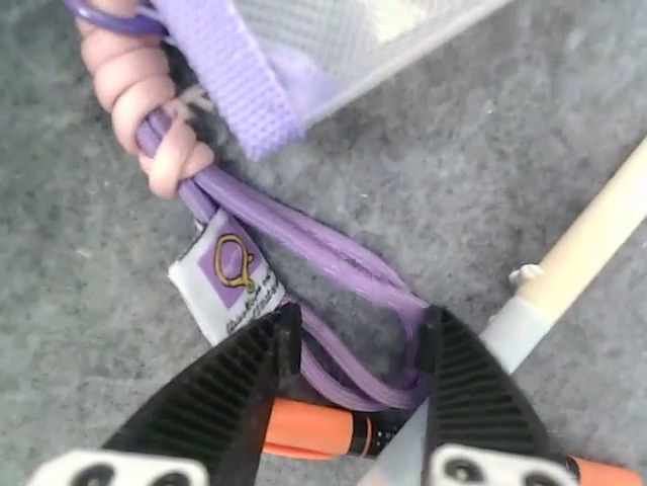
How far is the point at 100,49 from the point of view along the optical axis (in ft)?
0.307

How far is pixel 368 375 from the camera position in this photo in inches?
5.06

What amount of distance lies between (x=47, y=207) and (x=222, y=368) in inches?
2.30

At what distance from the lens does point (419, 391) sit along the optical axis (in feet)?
0.434

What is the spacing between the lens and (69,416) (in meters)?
0.126

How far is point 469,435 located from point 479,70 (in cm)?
8.3

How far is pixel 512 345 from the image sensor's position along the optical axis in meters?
0.116

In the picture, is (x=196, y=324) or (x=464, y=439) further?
(x=196, y=324)

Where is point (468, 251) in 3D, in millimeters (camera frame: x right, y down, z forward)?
(37, 2, 124)

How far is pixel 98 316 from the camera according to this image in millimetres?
119

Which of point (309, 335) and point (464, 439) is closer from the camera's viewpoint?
point (464, 439)

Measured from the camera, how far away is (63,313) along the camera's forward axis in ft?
0.386

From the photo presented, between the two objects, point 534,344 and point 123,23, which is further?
point 534,344

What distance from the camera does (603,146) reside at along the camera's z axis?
119 mm

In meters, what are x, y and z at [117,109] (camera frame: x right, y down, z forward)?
(-0.045, -0.028, 0.096)

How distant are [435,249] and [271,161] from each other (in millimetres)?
49

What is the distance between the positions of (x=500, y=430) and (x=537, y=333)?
0.136ft

